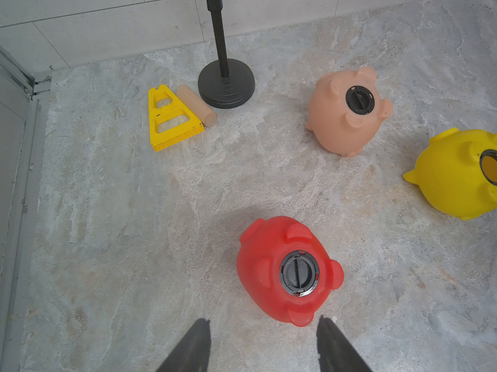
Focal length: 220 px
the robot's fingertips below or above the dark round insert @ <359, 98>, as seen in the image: Below
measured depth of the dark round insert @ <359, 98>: 31.3 cm
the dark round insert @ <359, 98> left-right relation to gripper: Right
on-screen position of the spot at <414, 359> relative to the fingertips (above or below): Below
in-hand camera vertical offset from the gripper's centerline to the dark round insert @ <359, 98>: 7.0 cm up
